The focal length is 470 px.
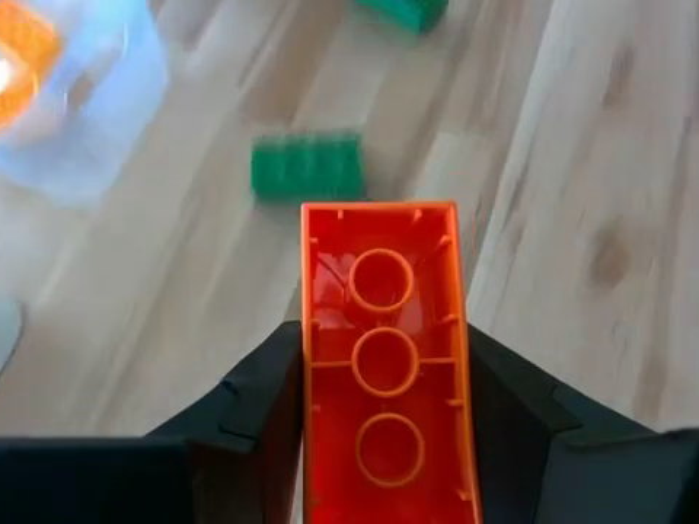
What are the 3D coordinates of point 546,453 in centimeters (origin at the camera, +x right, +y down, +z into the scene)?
(2.6, 2.5, 6.2)

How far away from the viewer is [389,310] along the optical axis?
0.093 m

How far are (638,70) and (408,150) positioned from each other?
0.487ft

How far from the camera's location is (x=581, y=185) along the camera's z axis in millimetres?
265

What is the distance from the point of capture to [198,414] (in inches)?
2.54

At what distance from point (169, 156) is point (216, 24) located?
109mm

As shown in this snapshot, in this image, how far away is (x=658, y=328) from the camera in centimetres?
23.5

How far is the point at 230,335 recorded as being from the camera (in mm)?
250

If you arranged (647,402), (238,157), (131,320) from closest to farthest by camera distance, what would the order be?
(647,402) < (131,320) < (238,157)

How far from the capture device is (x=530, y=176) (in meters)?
0.269

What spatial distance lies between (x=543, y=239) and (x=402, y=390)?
19.4cm

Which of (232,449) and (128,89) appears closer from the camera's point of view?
(232,449)

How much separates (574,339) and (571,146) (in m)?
0.113

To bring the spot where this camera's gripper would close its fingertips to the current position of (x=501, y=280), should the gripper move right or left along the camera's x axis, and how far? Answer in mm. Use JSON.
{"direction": "right", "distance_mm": 73}

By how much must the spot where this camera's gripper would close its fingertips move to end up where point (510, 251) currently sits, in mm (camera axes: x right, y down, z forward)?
(79, -26, 145)

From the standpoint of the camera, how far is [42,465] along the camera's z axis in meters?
0.034

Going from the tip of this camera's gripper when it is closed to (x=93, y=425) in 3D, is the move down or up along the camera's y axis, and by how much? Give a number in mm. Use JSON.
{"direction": "down", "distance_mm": 65}

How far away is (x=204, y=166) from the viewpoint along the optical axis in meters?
0.288

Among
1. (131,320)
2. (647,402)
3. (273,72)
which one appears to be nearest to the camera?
(647,402)

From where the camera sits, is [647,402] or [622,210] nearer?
[647,402]

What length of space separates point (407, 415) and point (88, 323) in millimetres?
229

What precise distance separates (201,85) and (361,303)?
27.1cm

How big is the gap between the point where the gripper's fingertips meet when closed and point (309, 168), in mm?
168

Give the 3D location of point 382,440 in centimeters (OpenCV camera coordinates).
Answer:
(0.6, 3.4, 9.0)

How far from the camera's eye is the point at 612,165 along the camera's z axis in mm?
268

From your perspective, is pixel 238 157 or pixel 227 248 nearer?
pixel 227 248

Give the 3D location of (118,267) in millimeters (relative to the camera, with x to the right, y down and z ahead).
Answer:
(-134, 3, 269)
